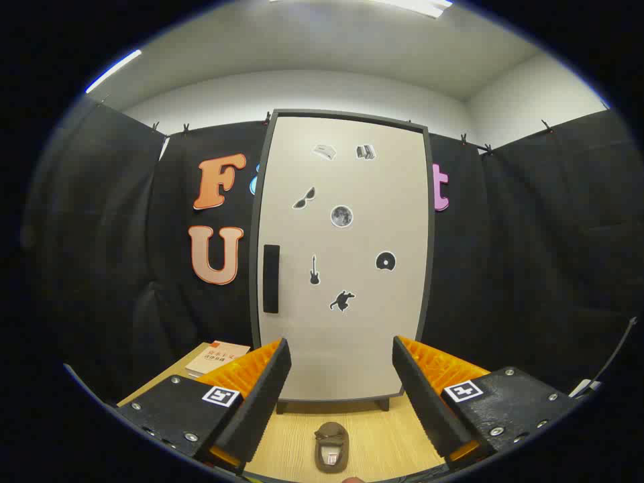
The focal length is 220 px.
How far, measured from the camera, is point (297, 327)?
1.292ft

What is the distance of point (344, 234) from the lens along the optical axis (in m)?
0.405

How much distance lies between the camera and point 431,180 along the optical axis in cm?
42.5

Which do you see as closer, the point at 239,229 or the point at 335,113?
the point at 335,113

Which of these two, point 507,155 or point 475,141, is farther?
point 475,141

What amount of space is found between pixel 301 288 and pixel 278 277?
56mm

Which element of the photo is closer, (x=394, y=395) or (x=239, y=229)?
(x=394, y=395)

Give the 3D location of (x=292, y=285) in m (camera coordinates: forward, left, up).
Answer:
(0.395, 0.056, -0.092)

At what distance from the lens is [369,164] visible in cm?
41.4

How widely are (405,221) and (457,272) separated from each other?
774mm

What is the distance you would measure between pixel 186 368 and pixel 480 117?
2.126m

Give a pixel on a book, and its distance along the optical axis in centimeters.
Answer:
[215, 359], 54.7 centimeters

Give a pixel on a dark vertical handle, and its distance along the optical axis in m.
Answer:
(271, 279), 0.362 m

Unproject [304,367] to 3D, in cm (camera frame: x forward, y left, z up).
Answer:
(39.4, 4.1, -30.5)

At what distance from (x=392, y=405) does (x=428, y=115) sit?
5.504 feet

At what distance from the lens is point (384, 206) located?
0.414 meters

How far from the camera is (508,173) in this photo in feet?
2.597

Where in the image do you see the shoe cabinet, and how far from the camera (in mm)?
(341, 269), 404 mm

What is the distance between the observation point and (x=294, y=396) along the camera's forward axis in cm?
39.4

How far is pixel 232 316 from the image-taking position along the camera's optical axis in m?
0.895

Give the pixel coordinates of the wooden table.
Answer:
[297,443]

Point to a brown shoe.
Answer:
[332,447]
